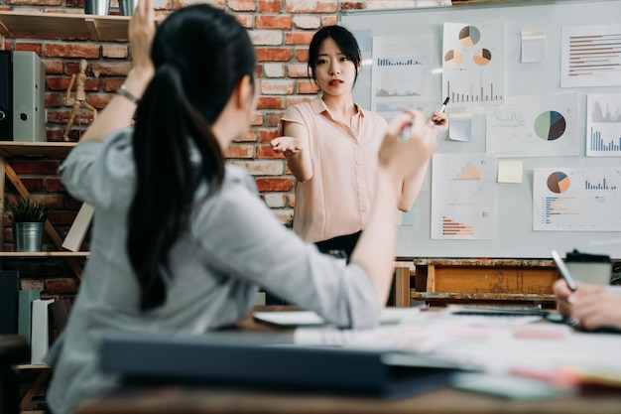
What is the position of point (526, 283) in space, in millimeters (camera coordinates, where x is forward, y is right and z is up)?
(2619, 795, -281)

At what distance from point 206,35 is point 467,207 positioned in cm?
205

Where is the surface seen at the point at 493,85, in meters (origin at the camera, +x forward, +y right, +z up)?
(2.82, 0.73, 0.48)

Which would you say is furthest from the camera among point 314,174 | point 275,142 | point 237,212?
point 314,174

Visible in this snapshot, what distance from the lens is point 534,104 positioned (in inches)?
110

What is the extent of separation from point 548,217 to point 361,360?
2.36m

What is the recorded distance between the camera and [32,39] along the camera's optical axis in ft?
10.3

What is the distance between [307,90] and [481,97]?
0.78 m

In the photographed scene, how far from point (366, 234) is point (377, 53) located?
208 centimetres

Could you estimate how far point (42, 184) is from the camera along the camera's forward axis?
309 cm

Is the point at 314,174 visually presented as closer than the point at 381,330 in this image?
No

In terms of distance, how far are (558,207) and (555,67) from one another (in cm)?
55

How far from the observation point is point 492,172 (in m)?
2.78

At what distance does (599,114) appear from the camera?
8.99ft

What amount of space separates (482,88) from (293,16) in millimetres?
920

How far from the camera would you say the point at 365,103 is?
115 inches

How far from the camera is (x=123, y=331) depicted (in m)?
0.83

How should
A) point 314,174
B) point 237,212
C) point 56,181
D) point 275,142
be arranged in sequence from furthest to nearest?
point 56,181 > point 314,174 > point 275,142 > point 237,212

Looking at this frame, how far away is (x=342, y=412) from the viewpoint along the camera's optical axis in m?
0.52

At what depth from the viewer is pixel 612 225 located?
8.86ft

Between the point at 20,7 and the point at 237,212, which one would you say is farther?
the point at 20,7

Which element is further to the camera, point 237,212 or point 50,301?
point 50,301

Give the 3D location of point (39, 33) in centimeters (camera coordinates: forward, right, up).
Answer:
(307, -117, 75)
